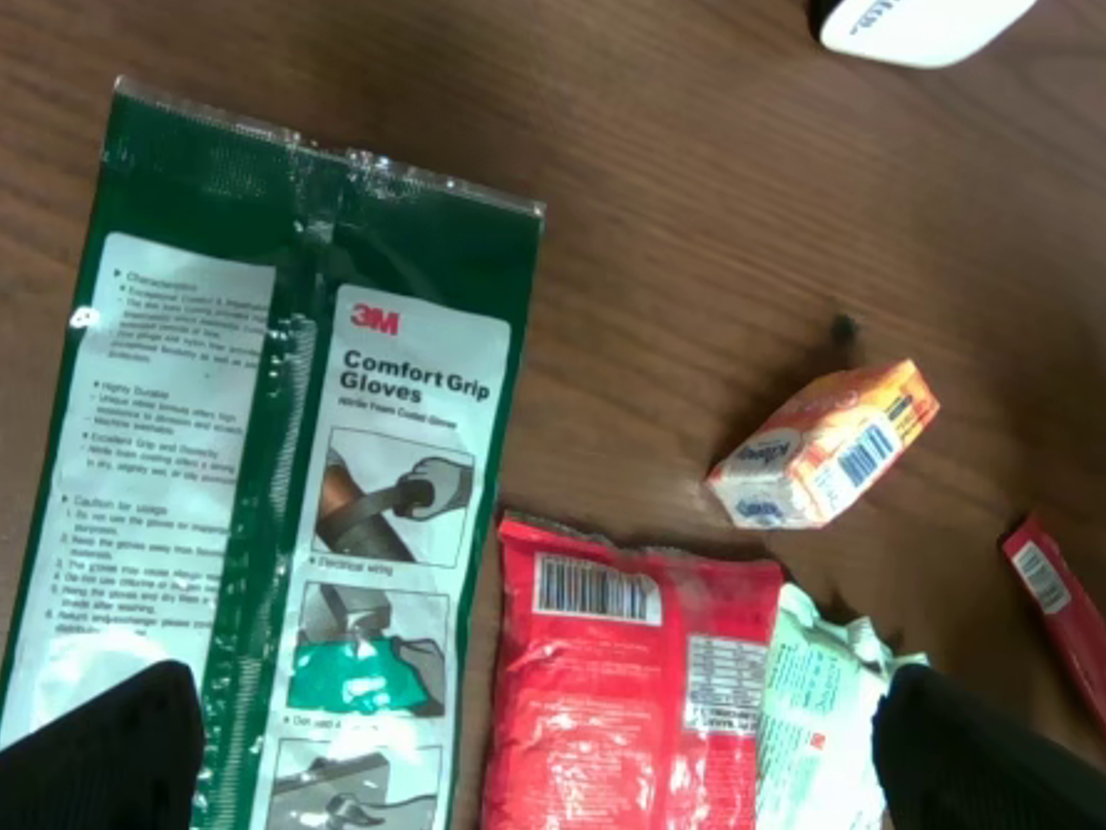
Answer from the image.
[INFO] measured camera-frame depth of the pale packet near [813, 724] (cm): 29.4
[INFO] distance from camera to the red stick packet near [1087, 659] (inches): 14.6
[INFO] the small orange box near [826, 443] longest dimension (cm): 8.7
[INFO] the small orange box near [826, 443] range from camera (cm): 27.7
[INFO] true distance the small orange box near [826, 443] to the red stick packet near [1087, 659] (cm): 20.8
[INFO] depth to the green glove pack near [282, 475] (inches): 9.7
